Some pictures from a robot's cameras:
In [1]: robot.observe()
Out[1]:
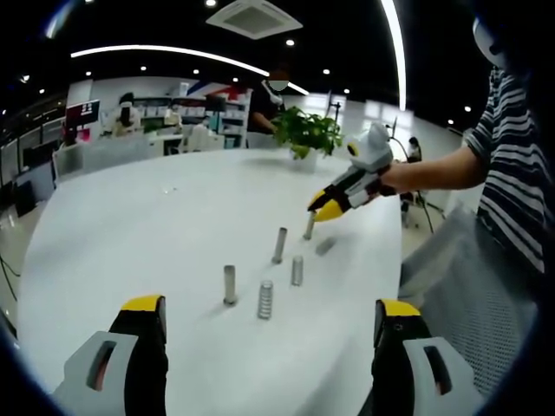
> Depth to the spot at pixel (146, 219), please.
31.9 cm
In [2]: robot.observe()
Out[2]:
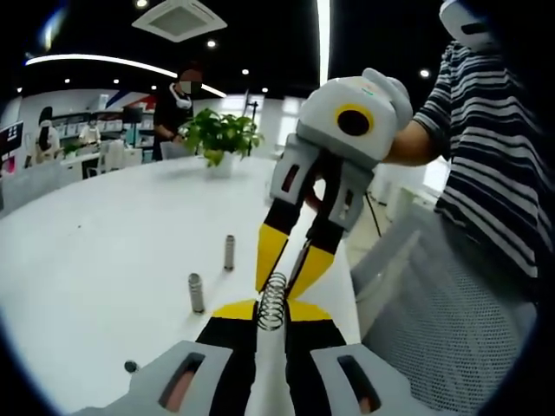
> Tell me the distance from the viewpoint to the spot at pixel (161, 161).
112.1 cm
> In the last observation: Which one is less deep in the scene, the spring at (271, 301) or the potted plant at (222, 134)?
the spring
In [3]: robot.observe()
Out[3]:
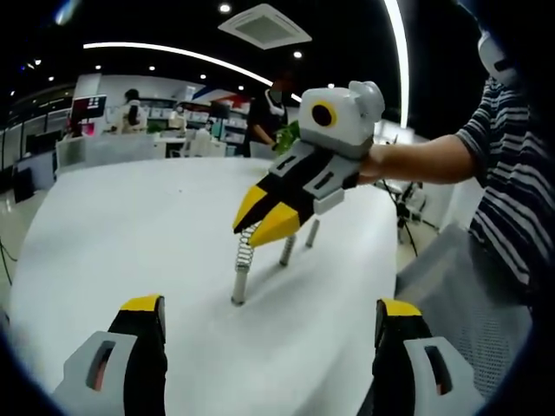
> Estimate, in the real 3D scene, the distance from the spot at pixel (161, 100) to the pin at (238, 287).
489.3 cm
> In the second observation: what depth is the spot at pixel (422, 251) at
20.8 cm
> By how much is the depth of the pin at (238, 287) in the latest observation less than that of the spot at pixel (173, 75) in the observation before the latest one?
281.2 cm
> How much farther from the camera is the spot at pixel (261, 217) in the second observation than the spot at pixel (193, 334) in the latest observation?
32.6 cm
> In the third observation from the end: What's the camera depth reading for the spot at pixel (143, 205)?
36.8 cm
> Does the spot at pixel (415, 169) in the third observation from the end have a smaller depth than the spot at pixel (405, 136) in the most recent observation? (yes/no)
yes
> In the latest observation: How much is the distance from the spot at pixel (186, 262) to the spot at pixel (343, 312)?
24.0 cm
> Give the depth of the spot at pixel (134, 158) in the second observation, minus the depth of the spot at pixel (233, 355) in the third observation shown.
206.0 cm
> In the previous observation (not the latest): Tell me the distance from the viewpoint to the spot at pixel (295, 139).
14.9 cm
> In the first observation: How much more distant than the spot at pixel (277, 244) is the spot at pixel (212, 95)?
273.9 cm
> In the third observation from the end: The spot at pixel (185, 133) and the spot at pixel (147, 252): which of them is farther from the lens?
the spot at pixel (185, 133)
